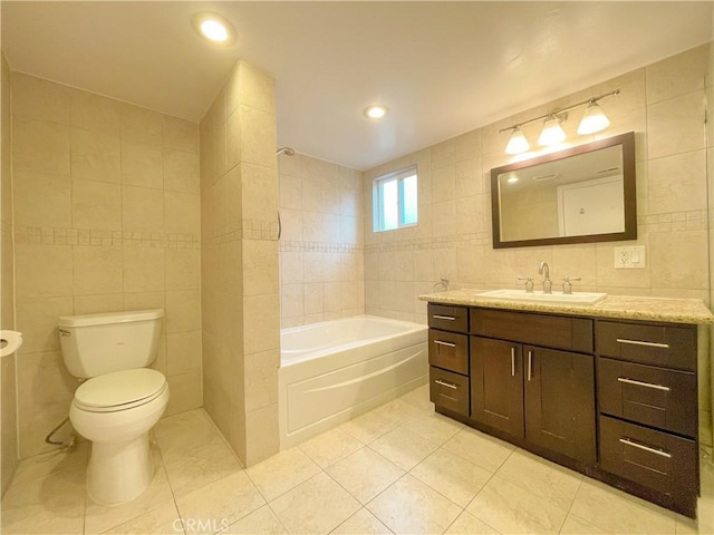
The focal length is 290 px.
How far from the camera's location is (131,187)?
1.91 m

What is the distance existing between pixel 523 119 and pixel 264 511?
2741mm

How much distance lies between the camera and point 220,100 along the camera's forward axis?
5.84ft

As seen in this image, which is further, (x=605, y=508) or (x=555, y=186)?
(x=555, y=186)

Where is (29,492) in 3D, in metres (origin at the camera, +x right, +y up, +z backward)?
(-1.52, -1.05, -1.35)

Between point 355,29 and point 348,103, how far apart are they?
604mm

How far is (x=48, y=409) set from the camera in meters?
1.65

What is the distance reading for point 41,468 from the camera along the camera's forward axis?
1510 mm

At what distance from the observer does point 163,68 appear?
1571 mm

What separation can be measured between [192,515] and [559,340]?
1.84m

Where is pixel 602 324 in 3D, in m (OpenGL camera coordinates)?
(1.11, -0.26, -1.31)

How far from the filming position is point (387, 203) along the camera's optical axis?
3.21m

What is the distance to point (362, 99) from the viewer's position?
1.91 meters

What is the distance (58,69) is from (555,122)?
289cm

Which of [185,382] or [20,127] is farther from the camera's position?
[185,382]

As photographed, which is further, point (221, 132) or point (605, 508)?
point (221, 132)

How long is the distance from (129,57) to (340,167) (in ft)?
6.20

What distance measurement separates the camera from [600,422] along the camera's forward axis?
1.32m

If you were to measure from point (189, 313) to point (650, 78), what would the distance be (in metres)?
3.18

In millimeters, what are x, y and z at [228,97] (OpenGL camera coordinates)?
(-739, 975, -1666)

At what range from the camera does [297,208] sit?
276 centimetres

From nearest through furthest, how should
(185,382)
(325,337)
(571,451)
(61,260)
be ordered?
(571,451) < (61,260) < (185,382) < (325,337)

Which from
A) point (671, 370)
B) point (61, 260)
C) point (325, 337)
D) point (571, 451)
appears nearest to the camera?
point (671, 370)
